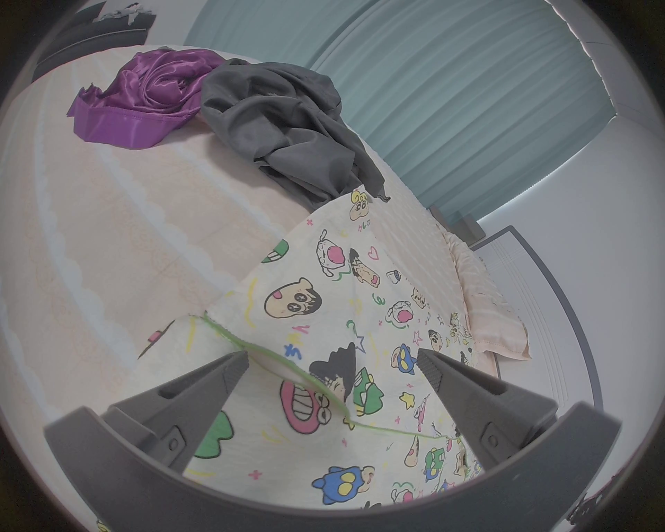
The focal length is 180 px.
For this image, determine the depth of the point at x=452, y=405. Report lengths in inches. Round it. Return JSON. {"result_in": 2}
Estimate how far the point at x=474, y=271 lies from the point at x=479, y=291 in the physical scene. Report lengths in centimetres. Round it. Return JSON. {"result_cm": 13}
